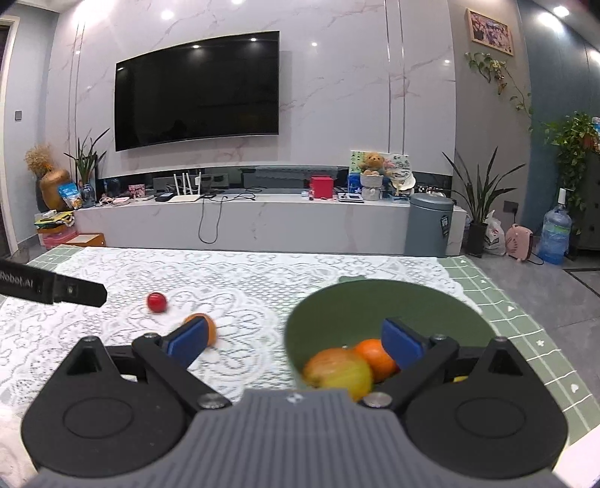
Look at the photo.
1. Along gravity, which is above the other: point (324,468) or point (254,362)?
Point (324,468)
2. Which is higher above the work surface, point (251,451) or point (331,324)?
Point (251,451)
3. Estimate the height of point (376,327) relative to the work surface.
1.1 inches
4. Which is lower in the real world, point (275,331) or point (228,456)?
Point (275,331)
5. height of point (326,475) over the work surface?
7.0 inches
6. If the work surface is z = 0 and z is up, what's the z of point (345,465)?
6.9 inches
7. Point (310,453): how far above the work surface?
6.9 inches
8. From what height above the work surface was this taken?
9.0 inches
